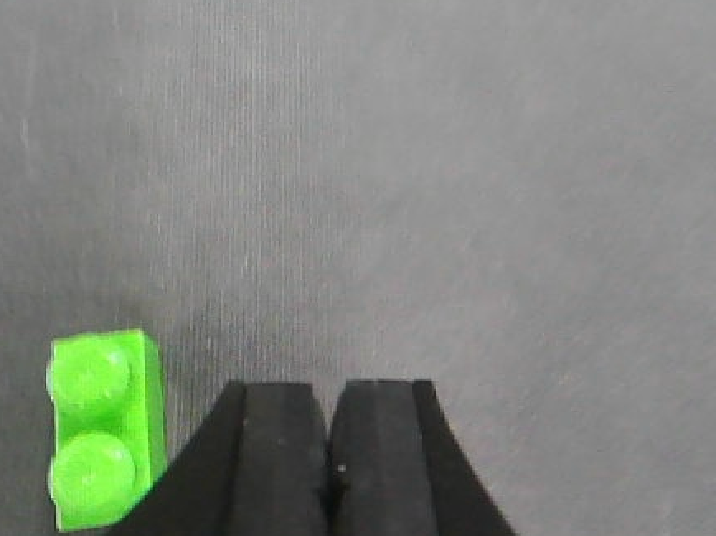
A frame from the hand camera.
Relative to the camera, the green two-stud block at (104, 429) sits at a depth of 268mm.
Out of point (319, 454) and point (363, 144), the one further from the camera is point (363, 144).
The distance between the camera and point (352, 254) comes out to 323mm.
The range from the camera to point (337, 226) is 325mm.
Point (301, 122) has a depth from the camera of 336mm.
From the lens, point (598, 474) is about 312mm away.
